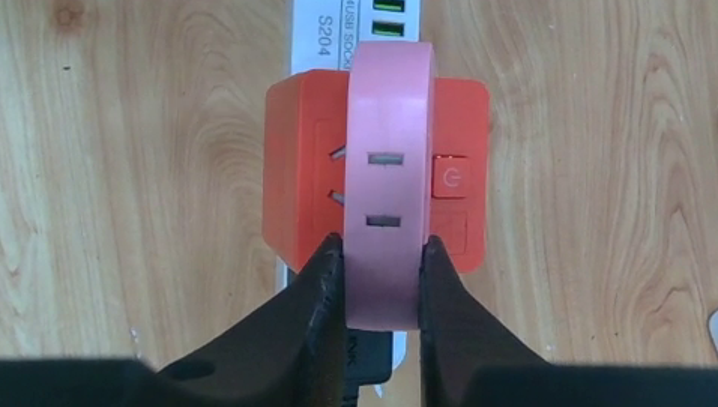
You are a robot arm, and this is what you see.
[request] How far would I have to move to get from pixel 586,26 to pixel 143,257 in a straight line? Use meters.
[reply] Pixel 586,26 and pixel 143,257 are 0.221m apart.
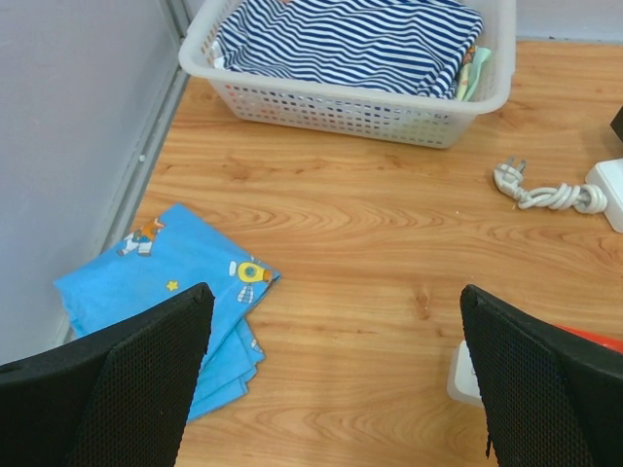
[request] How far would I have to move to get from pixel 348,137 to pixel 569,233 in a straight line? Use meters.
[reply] Pixel 348,137 and pixel 569,233 are 0.275m apart.
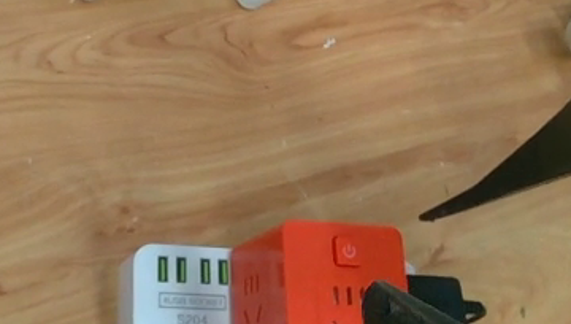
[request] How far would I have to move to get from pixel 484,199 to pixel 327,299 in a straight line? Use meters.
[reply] Pixel 484,199 and pixel 327,299 are 0.077m apart.
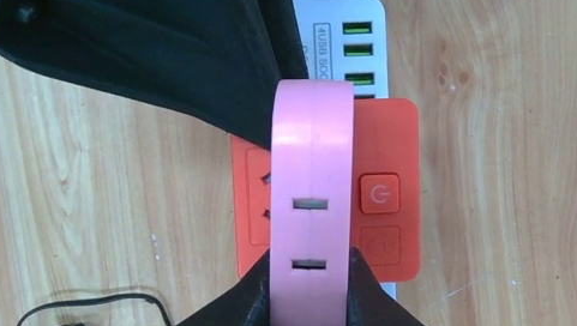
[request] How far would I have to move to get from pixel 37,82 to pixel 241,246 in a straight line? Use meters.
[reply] Pixel 37,82 and pixel 241,246 are 0.153m apart.
